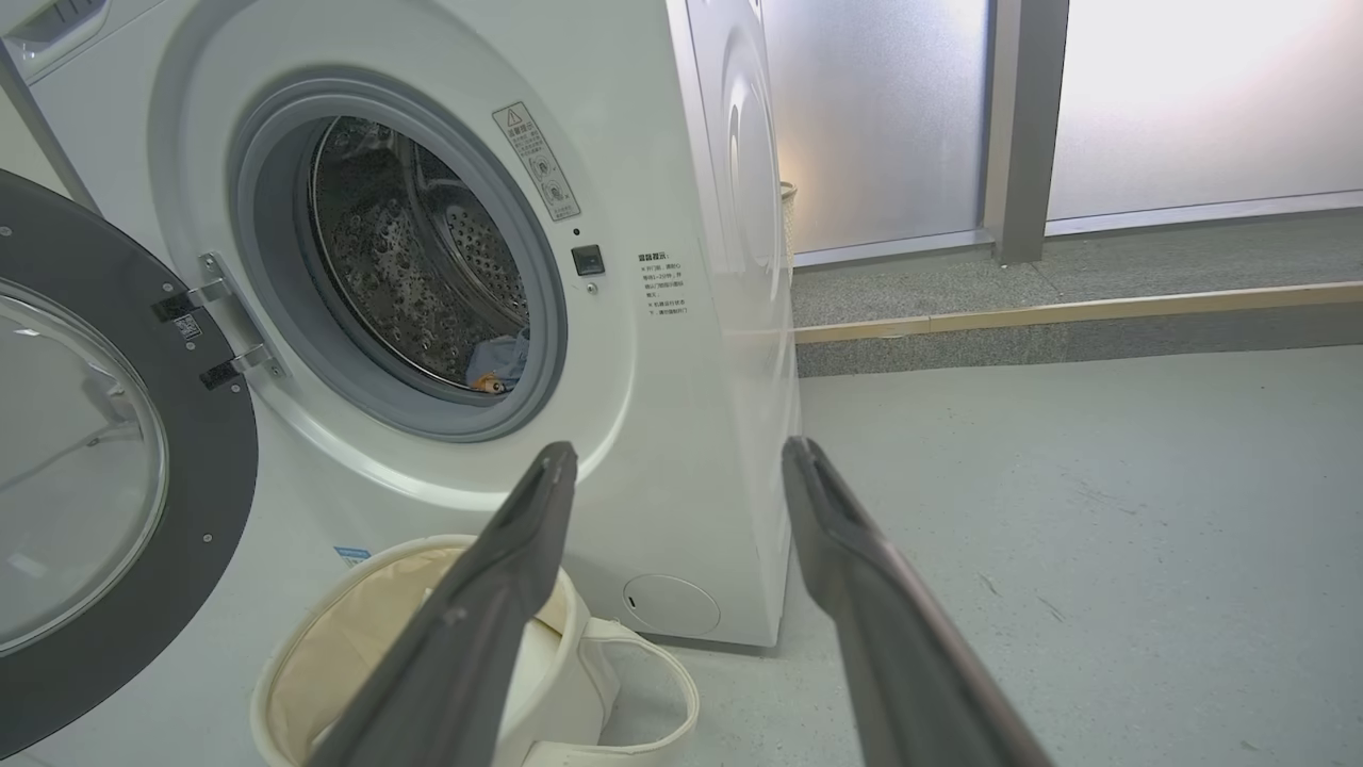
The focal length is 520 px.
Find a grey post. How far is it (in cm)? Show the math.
Position in the image: (1023, 118)
Endpoints: (987, 130), (1055, 133)
Apparent size = √((1055 − 987)² + (133 − 130)²) = 68 px
Physical size ≈ 13.0 cm
Distance = focal length × physical size ÷ apparent size = 520 × 13.0 ÷ 68 = 99.4 cm
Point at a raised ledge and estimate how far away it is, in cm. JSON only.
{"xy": [1066, 329], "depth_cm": 98.6}
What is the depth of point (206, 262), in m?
0.52
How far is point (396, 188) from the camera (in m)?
0.76
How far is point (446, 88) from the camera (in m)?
0.38
